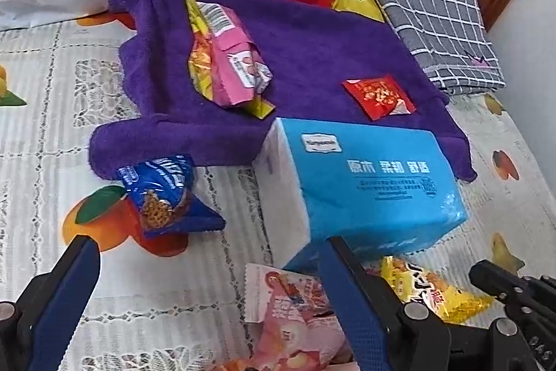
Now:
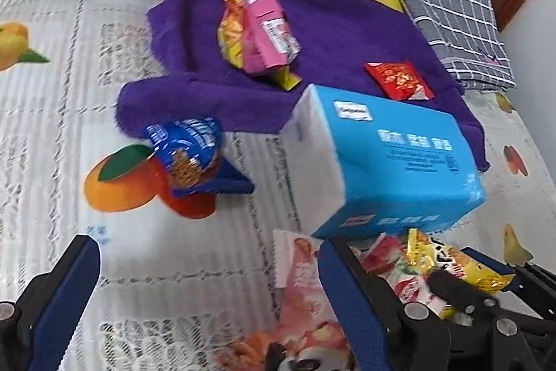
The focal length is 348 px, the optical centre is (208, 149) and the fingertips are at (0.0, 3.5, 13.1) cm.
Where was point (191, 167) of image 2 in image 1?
[161, 207]
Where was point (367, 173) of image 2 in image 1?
[335, 206]
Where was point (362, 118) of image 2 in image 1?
[330, 150]
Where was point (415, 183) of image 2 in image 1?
[388, 212]
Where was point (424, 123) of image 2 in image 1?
[398, 147]
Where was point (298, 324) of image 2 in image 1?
[272, 352]
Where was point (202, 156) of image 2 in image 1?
[171, 196]
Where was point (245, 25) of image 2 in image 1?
[212, 59]
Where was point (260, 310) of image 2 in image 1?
[233, 342]
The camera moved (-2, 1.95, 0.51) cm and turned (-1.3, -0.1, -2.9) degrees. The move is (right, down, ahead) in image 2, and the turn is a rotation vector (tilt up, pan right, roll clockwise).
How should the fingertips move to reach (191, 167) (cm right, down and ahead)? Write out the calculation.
In image 1: (161, 207)
Lens distortion: small
Without the rotation = (161, 207) rotated by (1.3, 0.1, 2.9) degrees = (159, 196)
Shift in x = 159 − 191 = -32 px
Pixels from centre = 159 − 208 = -49 px
Depth = (focal length × move right − pixels from centre × move ahead) / shift = (348 × (-2) − (-49) × 0.51) / (-32) = (-696 − (-24.99)) / (-32) = -671.01 / (-32) = 21.0 cm
Right of the camera = (x − centre x) × depth / focal length = (191 − 208) × 21.0 / 348 = -1.0 cm
Down from the camera = (y − centre y) × depth / focal length = (167 − 149) × 21.0 / 348 = 1.1 cm
From the fingertips = (right, down, depth) − fingertips = (-1.0, 1.1, 21.0) − (0.0, 3.5, 13.1) = (-1.0, -2.4, 7.9) cm
If I closed now, would that point be between the fingertips? no
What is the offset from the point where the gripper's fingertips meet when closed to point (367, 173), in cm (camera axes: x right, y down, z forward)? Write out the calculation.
In image 1: (335, 206)
Lens distortion: too large to triangulate
Estimated depth ≈ 18.4 cm
Right of the camera ≈ 9.1 cm
Down from the camera ≈ 1.4 cm
From the fingertips = (right, down, depth) − fingertips = (9.1, 1.4, 18.4) − (0.0, 3.5, 13.1) = (9.1, -2.1, 5.3) cm
If I closed now, would that point be between the fingertips? no
